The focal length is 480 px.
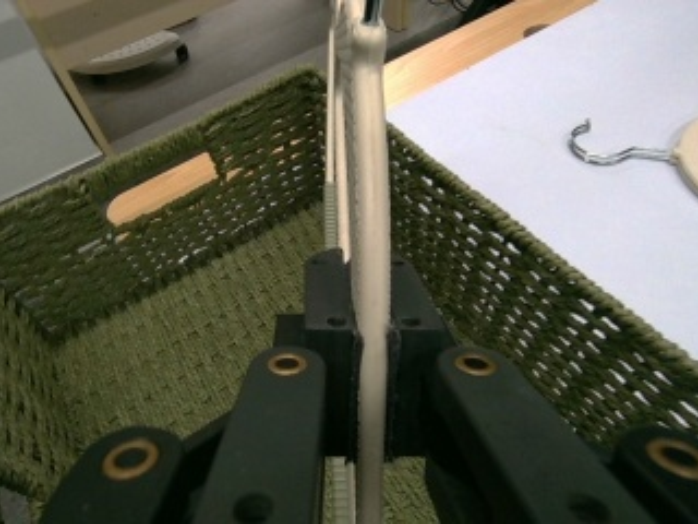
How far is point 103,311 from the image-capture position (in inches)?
13.72

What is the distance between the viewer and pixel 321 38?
1.79 meters

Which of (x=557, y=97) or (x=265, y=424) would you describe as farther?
(x=557, y=97)

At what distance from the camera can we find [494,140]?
17.85 inches

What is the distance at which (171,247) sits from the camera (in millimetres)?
351

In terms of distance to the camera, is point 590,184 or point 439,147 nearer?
point 590,184

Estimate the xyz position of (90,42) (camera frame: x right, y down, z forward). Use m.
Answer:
(-0.688, -0.584, 1.194)

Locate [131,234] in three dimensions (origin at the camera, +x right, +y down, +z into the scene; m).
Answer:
(-0.154, -0.019, 0.322)

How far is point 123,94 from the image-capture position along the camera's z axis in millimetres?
1667

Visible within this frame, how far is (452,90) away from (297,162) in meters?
0.22

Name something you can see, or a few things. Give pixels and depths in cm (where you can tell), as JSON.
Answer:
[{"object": "cream plastic hanger", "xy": [369, 197]}, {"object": "green woven basket", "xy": [498, 252], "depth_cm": 24.8}]

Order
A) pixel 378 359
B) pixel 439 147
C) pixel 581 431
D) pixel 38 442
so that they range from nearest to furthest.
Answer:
1. pixel 378 359
2. pixel 38 442
3. pixel 581 431
4. pixel 439 147

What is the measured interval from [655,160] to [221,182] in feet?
1.19

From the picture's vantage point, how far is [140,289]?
0.36 meters

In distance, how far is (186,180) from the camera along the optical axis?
0.47m

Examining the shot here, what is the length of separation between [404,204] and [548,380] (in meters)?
0.13

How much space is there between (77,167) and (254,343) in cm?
129.4

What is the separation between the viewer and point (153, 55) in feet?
5.47
